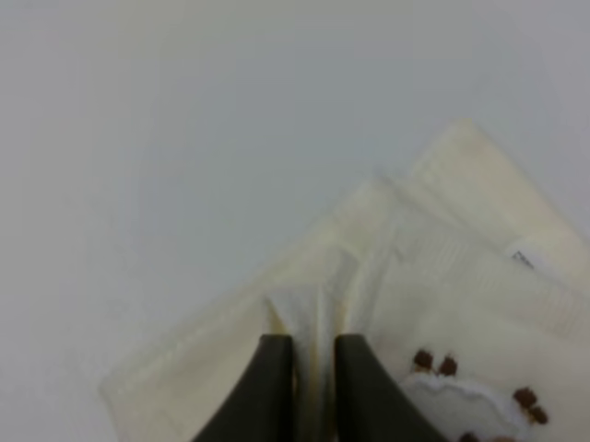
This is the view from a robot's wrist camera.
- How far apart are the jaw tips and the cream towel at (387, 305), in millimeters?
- Estimated at 49 mm.
